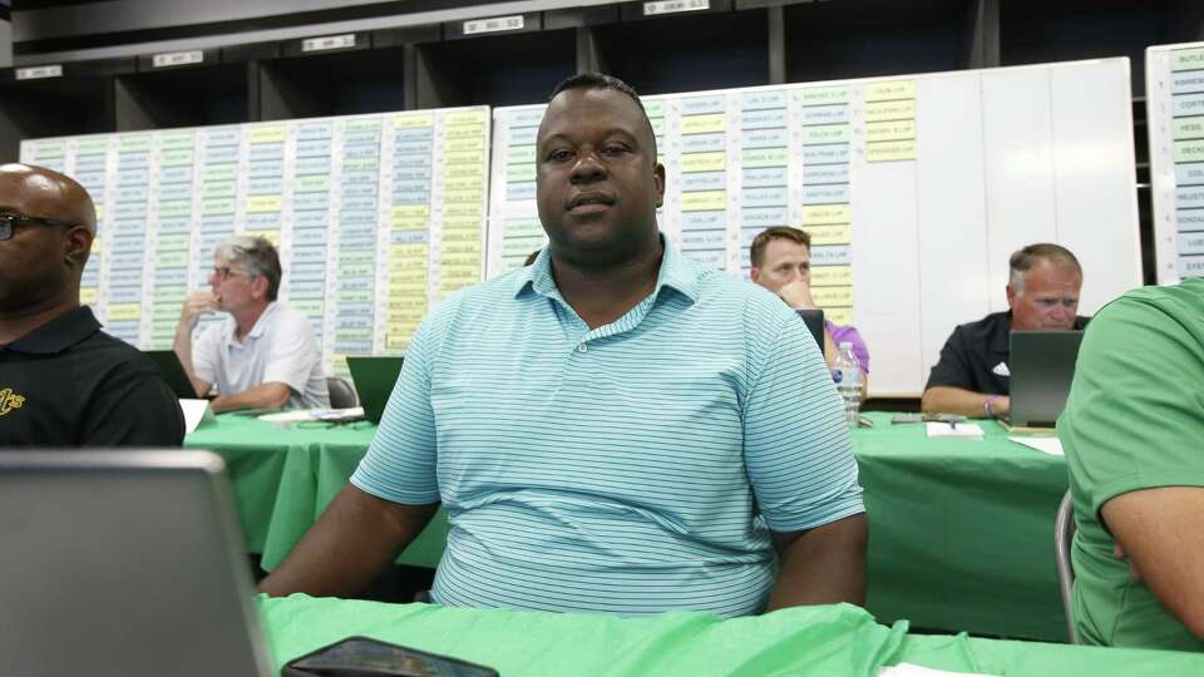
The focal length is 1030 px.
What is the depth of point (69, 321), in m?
1.797
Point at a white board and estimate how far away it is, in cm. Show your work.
Pixel: (883, 189)
Opposite edges: (492, 189), (1134, 189)
Size in pixels = 1134 - 492 = 642 px
True size ≈ 218.5 cm
Depth = focal length * true size / size in pixels = 1030 * 218.5 / 642 = 350.6 cm
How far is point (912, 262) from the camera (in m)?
3.484
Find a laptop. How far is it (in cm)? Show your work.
Pixel: (1040, 376)
Opposite edges: (1026, 426), (1052, 331)
Size in pixels = sqrt((1052 - 1026)^2 + (426 - 331)^2) = 98 px
True size ≈ 21.7 cm
Depth = focal length * true size / size in pixels = 1030 * 21.7 / 98 = 228.1 cm
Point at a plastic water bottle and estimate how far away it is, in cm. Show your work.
Pixel: (848, 381)
Opposite edges: (844, 341), (853, 426)
Size in pixels = sqrt((853 - 844)^2 + (426 - 341)^2) = 85 px
True size ≈ 21.3 cm
Depth = focal length * true size / size in pixels = 1030 * 21.3 / 85 = 258.1 cm
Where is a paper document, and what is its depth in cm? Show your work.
Pixel: (312, 415)
Opposite edges: (260, 418), (363, 411)
Size in pixels = sqrt((363 - 260)^2 + (418 - 411)^2) = 103 px
True size ≈ 27.3 cm
Depth = focal length * true size / size in pixels = 1030 * 27.3 / 103 = 273.0 cm
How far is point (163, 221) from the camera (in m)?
4.227
